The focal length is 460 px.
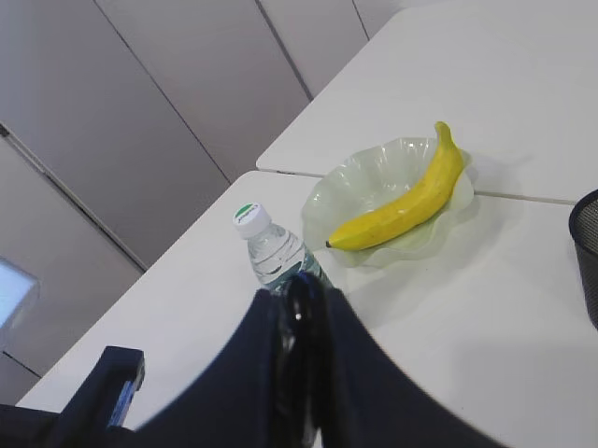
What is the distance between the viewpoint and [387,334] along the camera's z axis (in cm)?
47.3

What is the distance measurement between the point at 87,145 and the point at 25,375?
24.20 inches

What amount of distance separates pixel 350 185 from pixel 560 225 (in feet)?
0.855

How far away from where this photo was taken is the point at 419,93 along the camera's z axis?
0.804 meters

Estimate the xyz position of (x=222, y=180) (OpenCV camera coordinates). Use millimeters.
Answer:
(-263, -88, 1541)

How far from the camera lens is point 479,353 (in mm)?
412

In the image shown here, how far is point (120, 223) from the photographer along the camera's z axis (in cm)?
130.2

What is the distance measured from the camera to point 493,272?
1.534 ft

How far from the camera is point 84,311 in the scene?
124.9 cm

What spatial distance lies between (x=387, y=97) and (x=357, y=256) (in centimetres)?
41.6

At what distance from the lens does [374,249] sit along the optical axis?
56.1cm

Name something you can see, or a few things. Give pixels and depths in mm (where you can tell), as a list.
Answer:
- glass plate [328, 201]
- water bottle [271, 248]
- banana [411, 204]: 546 mm

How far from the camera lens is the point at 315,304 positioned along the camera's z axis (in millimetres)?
107

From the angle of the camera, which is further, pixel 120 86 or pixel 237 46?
pixel 237 46

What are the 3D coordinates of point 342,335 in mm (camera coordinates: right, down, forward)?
(8, 26, 92)

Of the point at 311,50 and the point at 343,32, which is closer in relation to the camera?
the point at 343,32

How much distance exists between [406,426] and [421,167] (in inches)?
22.34
